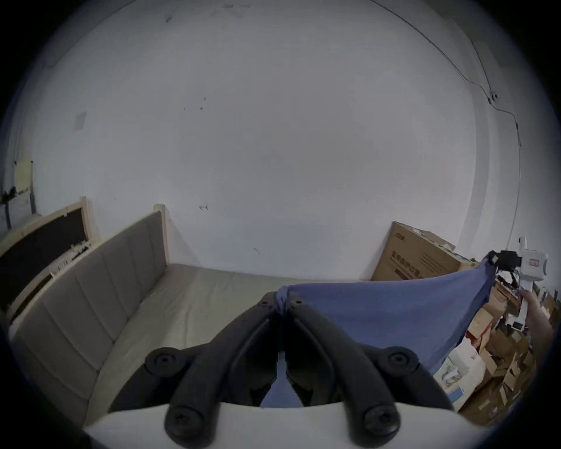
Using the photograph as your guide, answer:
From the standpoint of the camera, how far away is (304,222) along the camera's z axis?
0.957 m

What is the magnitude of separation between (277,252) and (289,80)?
1002 mm

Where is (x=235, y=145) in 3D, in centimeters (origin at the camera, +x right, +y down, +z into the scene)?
(-23.2, -41.0, 77.3)

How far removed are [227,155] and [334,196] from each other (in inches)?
24.89

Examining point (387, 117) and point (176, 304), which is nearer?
point (176, 304)

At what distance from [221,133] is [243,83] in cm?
30.9

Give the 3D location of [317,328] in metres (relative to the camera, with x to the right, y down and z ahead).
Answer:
(0.017, 0.049, 0.067)

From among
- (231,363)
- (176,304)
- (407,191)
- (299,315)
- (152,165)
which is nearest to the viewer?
(231,363)

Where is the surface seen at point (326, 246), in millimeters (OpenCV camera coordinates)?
(292, 135, 1029)

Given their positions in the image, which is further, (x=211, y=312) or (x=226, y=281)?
(x=226, y=281)

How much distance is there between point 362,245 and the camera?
1.063 meters

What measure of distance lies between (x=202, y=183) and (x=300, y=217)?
58.2cm

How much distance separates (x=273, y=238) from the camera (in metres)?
0.971

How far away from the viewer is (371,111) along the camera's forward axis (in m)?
0.747

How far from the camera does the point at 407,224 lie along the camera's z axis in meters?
1.058

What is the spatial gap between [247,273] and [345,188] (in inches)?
31.59

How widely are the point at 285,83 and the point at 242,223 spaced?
817mm

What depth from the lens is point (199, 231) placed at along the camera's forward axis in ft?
2.975

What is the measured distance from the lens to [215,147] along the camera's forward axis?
0.762 meters

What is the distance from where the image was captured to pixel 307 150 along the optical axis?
0.818m

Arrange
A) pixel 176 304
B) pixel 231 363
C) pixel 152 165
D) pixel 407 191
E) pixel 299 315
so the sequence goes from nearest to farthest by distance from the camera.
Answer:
pixel 231 363
pixel 299 315
pixel 176 304
pixel 152 165
pixel 407 191

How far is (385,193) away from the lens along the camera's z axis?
948mm

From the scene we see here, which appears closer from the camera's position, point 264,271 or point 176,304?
point 176,304
